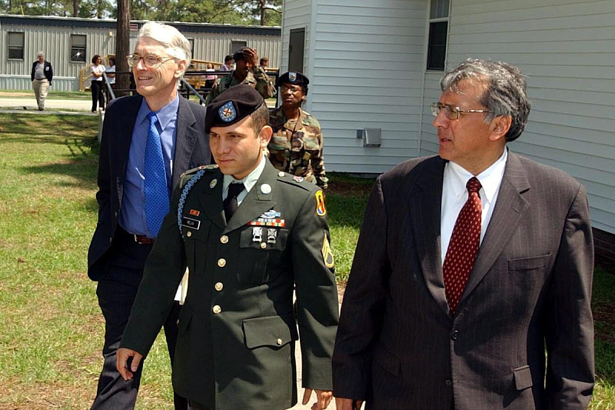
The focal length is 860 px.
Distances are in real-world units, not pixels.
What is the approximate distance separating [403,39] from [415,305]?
1300cm

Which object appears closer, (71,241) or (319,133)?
(319,133)

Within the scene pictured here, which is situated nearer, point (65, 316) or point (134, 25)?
point (65, 316)

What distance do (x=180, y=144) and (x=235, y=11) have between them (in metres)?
65.8

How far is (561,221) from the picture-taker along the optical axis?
2.73 metres

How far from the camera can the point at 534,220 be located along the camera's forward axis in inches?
107

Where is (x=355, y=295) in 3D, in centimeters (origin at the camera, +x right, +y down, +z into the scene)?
(16, 31, 294)

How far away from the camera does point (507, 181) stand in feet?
9.13

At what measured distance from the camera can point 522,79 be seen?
9.27 feet

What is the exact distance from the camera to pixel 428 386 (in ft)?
9.05

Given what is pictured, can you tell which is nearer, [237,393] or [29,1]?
[237,393]

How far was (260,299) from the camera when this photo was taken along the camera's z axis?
129 inches

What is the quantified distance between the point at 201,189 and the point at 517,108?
4.23ft

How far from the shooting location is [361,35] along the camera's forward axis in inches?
594

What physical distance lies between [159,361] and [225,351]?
2.69 m

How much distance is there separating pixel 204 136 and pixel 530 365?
194 cm

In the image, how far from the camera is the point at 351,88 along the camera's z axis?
15.3 metres

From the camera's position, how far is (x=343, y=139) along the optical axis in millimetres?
15375

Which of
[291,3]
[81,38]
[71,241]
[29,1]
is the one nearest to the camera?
[71,241]

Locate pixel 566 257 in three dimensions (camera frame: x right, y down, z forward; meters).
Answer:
(0.81, 0.16, 2.71)

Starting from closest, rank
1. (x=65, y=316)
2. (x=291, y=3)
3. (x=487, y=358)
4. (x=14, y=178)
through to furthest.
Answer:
(x=487, y=358), (x=65, y=316), (x=14, y=178), (x=291, y=3)

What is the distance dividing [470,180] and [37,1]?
7862 cm

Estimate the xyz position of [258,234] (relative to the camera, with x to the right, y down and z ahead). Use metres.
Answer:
(-0.19, 0.11, 3.29)
